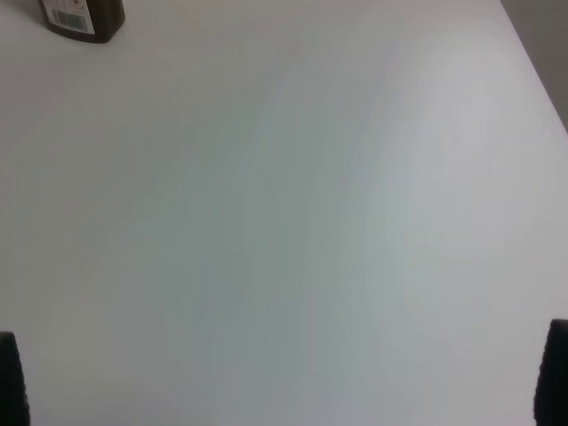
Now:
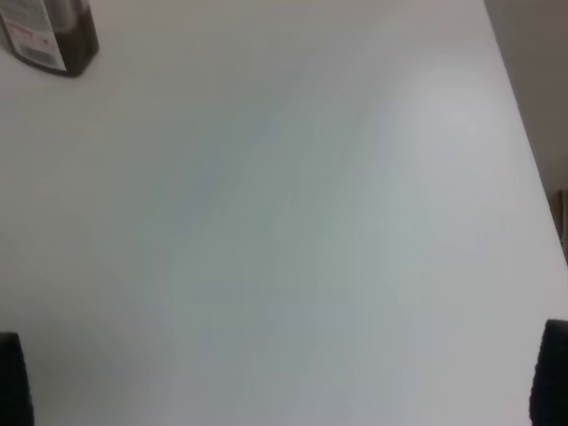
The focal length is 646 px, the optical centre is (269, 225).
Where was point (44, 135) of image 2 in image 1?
[73, 83]
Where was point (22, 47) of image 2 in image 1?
[55, 12]
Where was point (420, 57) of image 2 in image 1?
[419, 19]
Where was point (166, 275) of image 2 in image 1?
[187, 187]
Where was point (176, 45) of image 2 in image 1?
[193, 15]
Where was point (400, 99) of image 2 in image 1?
[403, 50]
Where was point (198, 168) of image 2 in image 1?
[215, 105]
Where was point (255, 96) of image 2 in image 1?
[267, 50]
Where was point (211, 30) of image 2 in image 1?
[224, 4]
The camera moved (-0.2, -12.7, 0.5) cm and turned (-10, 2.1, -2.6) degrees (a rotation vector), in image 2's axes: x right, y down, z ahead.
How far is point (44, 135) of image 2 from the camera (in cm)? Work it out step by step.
Match in image 1: (73, 83)
Lens distortion: small
With the camera's turn undone = (73, 83) rotated by (10, -2.1, 2.6) degrees = (44, -54)
Shift in y = -54 - 135 = -189 px
Pixels from centre = -54 - 225 = -279 px
Depth = (focal length · move down - pixels from centre · move ahead) / shift = (646 · (-12.7) - (-279) · 0.5) / (-189) = (-8204.2 - (-139.5)) / (-189) = -8064.7 / (-189) = 42.7 cm
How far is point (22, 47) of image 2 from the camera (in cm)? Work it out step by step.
Match in image 1: (55, 12)
Lens distortion: small
With the camera's turn undone = (55, 12) rotated by (10, -2.1, 2.6) degrees = (24, -137)
Shift in y = -137 - 47 = -184 px
Pixels from centre = -137 - 225 = -362 px
Depth = (focal length · move down - pixels from centre · move ahead) / shift = (646 · (-12.7) - (-362) · 0.5) / (-184) = (-8204.2 - (-181)) / (-184) = -8023.2 / (-184) = 43.6 cm
